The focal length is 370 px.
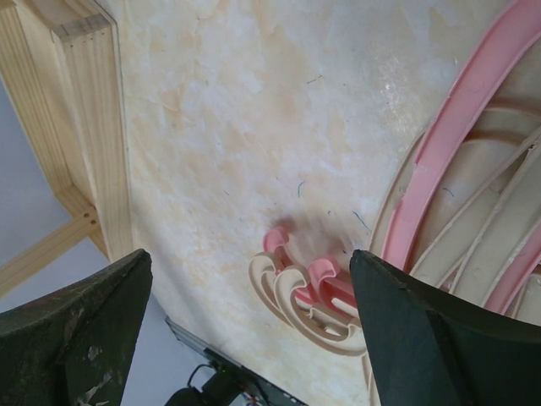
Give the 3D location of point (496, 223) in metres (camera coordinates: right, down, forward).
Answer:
(0.089, 0.008, 0.145)

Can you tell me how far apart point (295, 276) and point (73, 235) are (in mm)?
646

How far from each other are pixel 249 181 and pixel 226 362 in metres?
0.528

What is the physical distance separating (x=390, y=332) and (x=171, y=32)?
0.862 feet

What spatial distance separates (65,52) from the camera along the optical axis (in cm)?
30.8

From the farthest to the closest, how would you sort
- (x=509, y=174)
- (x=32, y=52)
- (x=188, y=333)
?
(x=188, y=333), (x=32, y=52), (x=509, y=174)

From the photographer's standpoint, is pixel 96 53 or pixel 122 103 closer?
pixel 96 53

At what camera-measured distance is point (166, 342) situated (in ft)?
3.195

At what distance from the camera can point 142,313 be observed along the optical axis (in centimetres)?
13.6

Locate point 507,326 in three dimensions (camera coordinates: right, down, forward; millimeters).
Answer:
(48, 25, 75)

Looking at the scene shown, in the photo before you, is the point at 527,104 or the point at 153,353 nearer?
the point at 527,104

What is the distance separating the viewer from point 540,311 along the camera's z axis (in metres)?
0.183

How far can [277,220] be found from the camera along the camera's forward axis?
12.48 inches

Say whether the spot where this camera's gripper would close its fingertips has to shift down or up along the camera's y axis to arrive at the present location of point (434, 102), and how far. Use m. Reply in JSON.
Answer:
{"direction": "up", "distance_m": 0.068}

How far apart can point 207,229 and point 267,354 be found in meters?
0.229

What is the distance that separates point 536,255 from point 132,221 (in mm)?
605

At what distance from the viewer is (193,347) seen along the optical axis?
880mm

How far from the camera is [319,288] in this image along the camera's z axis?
10.92 inches

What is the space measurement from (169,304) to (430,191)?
2.467 ft

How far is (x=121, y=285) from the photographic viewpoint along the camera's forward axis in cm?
11.3

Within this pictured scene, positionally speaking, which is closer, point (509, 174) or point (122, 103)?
point (509, 174)

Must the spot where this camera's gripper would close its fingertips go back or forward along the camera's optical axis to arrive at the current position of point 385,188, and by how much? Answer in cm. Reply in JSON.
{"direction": "forward", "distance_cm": 6.8}

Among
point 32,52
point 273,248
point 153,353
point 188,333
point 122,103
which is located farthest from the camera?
point 153,353

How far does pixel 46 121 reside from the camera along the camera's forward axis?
2.055ft

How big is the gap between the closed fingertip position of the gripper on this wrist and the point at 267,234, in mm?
174

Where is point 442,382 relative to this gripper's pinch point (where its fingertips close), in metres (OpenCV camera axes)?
(0.044, 0.017, -0.070)

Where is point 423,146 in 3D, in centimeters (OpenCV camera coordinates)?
(7.2, -2.6, 17.2)
